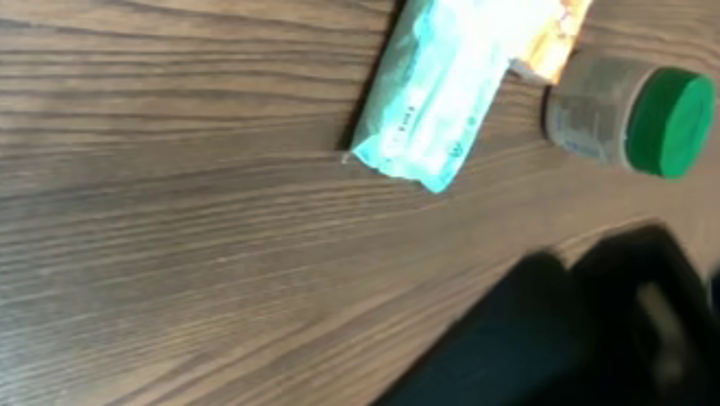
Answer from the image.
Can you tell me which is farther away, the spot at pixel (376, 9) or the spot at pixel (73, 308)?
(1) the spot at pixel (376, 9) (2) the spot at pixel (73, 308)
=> 1
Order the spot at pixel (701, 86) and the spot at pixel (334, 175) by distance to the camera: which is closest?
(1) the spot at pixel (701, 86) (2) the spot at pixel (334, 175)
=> 2
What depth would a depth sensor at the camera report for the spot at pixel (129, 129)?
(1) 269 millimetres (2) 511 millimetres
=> 1
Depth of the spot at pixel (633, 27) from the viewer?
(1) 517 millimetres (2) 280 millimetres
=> 1
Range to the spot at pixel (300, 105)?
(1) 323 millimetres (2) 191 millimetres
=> 1
